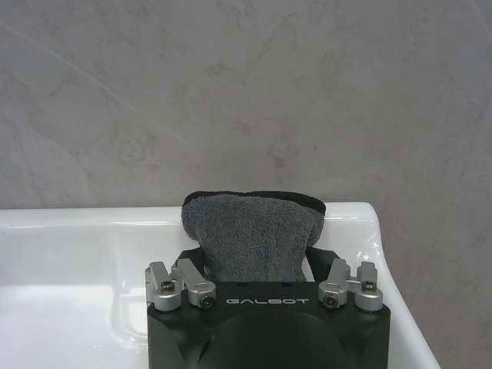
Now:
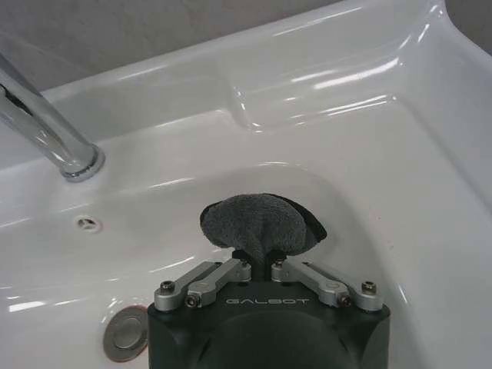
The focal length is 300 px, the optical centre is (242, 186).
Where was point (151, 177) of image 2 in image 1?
out of view
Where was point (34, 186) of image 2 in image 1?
out of view
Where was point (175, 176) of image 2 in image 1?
out of view
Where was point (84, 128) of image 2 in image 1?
out of view
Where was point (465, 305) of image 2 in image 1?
out of view
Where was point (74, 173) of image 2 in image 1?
out of view
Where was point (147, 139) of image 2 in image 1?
out of view
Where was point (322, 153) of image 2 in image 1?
out of view
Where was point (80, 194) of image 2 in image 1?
out of view
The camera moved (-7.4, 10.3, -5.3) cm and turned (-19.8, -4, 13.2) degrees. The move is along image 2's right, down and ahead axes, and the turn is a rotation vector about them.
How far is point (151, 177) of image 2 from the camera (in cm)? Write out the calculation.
Same point in image 1: out of view, so can't triangulate
Estimated depth: about 29.7 cm
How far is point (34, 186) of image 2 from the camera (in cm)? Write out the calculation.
Same point in image 1: out of view, so can't triangulate
Estimated depth: about 32.6 cm
